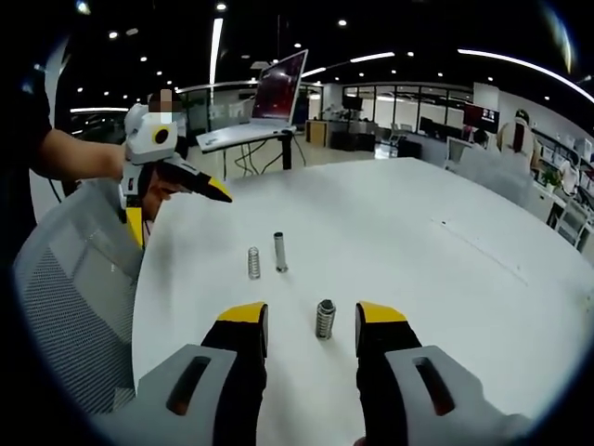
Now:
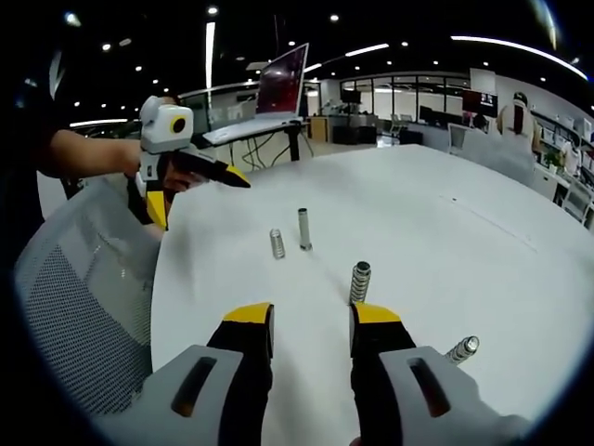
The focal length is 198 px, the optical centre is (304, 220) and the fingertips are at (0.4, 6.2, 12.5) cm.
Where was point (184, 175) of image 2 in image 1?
[168, 183]
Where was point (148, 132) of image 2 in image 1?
[131, 142]
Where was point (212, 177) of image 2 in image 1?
[194, 190]
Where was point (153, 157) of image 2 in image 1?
[136, 168]
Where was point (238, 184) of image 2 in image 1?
[220, 198]
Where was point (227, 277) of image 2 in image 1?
[203, 293]
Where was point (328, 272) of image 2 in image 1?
[301, 298]
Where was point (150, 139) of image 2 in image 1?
[133, 150]
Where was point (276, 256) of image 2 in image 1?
[251, 275]
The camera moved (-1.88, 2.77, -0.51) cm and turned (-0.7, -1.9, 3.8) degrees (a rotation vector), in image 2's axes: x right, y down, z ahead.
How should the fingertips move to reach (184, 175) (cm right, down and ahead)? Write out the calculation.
Match in image 1: (168, 183)
Lens distortion: too large to triangulate
Estimated depth ≈ 26.1 cm
Right of the camera ≈ -18.8 cm
Down from the camera ≈ -7.0 cm
From the fingertips = (right, down, depth) − fingertips = (-18.8, -7.0, 26.1) − (0.4, 6.2, 12.5) = (-19.2, -13.2, 13.6) cm
Would closing now pinch that exact spot? no
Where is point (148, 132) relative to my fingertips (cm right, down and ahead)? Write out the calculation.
Match in image 1: (131, 142)
Lens distortion: too large to triangulate
Estimated depth ≈ 16.9 cm
Right of the camera ≈ -19.3 cm
Down from the camera ≈ -10.9 cm
From the fingertips = (right, down, depth) − fingertips = (-19.3, -10.9, 16.9) − (0.4, 6.2, 12.5) = (-19.7, -17.1, 4.4) cm
Would closing now pinch that exact spot? no
